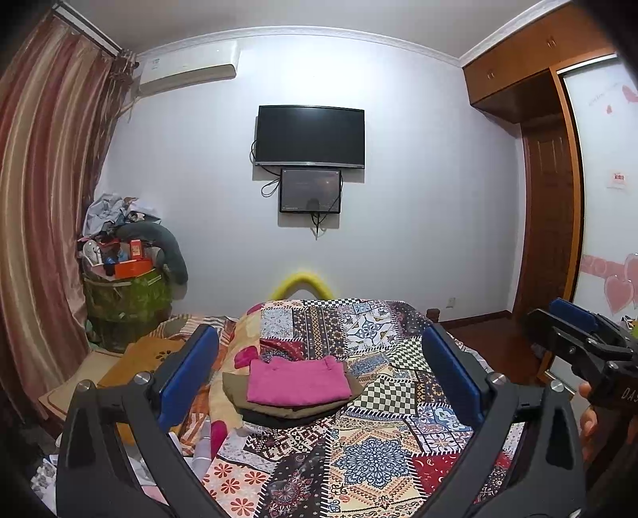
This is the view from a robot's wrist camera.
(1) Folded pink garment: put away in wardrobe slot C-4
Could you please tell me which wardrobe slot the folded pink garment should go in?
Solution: The folded pink garment should go in wardrobe slot C-4.
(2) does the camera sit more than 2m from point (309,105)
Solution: No
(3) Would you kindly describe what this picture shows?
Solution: The picture shows a bedroom with folded clothes on a patchwork-patterned bed, a television on a white wall, striped curtains on the left and gripper jaws in the foreground.
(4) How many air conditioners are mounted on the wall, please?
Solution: One
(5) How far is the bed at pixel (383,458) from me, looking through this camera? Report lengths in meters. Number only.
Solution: 0.30
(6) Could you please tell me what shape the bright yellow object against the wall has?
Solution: A curved arch
